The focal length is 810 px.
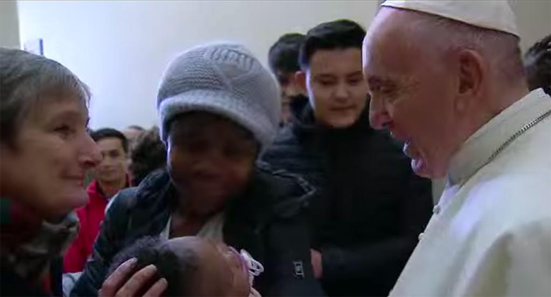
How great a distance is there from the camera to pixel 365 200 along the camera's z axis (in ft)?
5.35

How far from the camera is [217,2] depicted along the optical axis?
345cm

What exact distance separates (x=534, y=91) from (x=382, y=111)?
229 mm

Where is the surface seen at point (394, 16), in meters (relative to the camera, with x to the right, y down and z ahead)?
(0.18, -0.20, 1.20)

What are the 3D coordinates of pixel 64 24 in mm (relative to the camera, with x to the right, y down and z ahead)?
(-617, -363, 2363)

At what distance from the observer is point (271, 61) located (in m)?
2.29

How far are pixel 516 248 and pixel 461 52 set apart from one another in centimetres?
30

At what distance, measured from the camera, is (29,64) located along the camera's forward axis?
78 centimetres

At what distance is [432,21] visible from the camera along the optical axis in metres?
1.18

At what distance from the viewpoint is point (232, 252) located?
1.02 m

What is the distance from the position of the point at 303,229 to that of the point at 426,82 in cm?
28

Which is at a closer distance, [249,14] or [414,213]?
[414,213]

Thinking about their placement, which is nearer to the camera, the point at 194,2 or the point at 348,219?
the point at 348,219

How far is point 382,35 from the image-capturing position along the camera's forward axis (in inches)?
47.4

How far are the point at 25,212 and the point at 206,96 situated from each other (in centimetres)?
40

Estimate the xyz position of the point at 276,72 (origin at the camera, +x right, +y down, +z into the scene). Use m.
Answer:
(0.00, -0.21, 2.26)

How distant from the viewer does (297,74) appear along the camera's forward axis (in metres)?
1.94

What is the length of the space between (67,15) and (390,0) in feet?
5.14

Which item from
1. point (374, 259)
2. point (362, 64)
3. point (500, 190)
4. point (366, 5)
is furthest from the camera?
point (366, 5)

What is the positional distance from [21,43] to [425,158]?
0.62 metres

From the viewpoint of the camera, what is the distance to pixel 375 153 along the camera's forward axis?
5.48 feet

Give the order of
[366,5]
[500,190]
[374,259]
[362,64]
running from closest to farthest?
[500,190] → [362,64] → [374,259] → [366,5]

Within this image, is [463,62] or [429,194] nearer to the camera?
[463,62]
